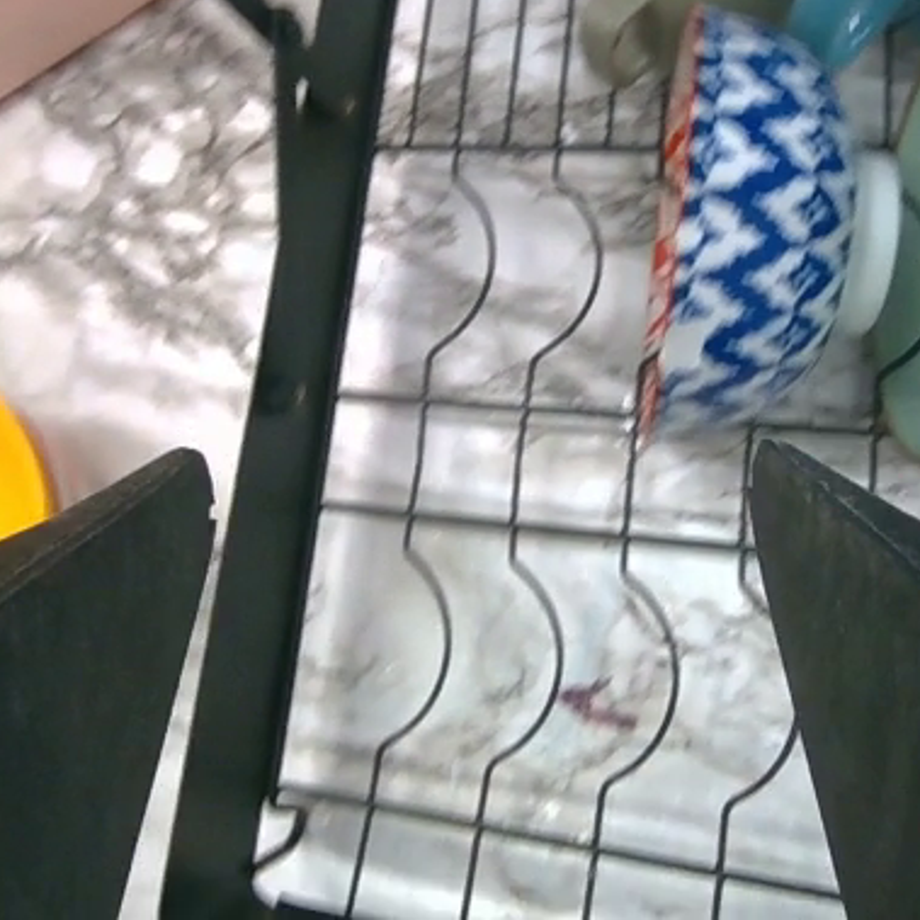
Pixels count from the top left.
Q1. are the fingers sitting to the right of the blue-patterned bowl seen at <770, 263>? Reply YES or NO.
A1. NO

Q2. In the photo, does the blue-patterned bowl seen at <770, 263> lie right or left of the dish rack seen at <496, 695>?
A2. Right

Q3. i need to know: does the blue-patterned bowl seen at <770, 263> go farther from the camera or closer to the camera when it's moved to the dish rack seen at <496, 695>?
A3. Farther

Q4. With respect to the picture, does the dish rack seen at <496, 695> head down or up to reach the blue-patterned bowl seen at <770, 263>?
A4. Up

